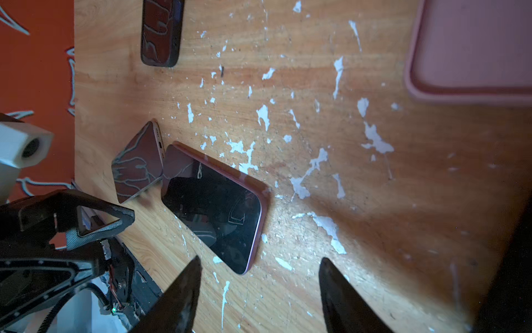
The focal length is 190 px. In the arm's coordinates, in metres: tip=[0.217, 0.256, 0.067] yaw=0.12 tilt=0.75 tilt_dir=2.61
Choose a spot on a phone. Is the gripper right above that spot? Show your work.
Phone: pixel (213, 197)
Going straight down, the gripper lands at: (300, 232)
Offset right in the image ≈ -0.082 m
Offset up in the image ≈ 0.016 m
Image right, in the arm's axes = (cos(yaw), sin(yaw)) = (cos(0.12), sin(0.12)) = (0.993, 0.120)
Image up, in the arm's axes = (-sin(yaw), cos(yaw)) = (-0.120, 0.993)
Move = offset right × image right + offset up × image up = -0.082 × (0.993, 0.120) + 0.016 × (-0.120, 0.993) = (-0.083, 0.006) m
New position = tip + move = (0.217, 0.256) + (-0.083, 0.006) = (0.134, 0.262) m
Length of the move = √((-0.083)² + 0.006²) = 0.083 m
Lined up (within 0.02 m)? 0.083 ≥ 0.02, so no
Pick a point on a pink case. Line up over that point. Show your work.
Pink case: pixel (470, 57)
Going straight down, the gripper lands at: (300, 232)
Offset right in the image ≈ 0.081 m
Offset up in the image ≈ 0.094 m
Image right, in the arm's axes = (cos(yaw), sin(yaw)) = (cos(0.12), sin(0.12)) = (0.993, 0.120)
Image up, in the arm's axes = (-sin(yaw), cos(yaw)) = (-0.120, 0.993)
Move = offset right × image right + offset up × image up = 0.081 × (0.993, 0.120) + 0.094 × (-0.120, 0.993) = (0.069, 0.103) m
New position = tip + move = (0.217, 0.256) + (0.069, 0.103) = (0.286, 0.359) m
Length of the move = √(0.069² + 0.103²) = 0.124 m
Lined up before moving (within 0.02 m)? 0.124 ≥ 0.02, so no
